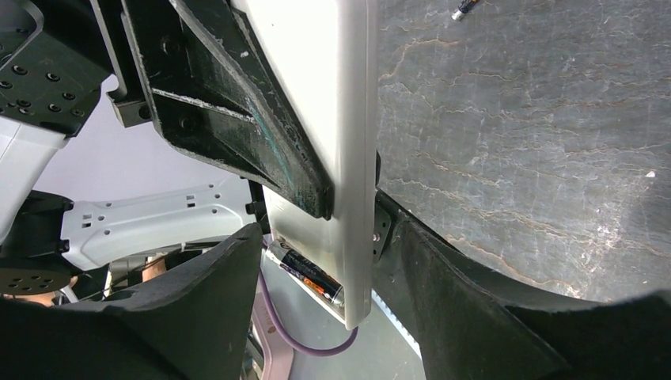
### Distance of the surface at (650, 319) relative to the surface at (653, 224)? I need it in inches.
About 9.3 in.

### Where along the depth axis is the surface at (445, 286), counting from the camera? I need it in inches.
About 3.6 in.

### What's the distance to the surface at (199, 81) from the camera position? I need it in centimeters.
About 12.9 cm.

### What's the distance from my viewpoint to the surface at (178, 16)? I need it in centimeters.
About 11.9 cm.

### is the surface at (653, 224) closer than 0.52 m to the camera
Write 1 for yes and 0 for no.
1

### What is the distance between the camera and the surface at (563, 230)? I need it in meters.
About 0.250 m.

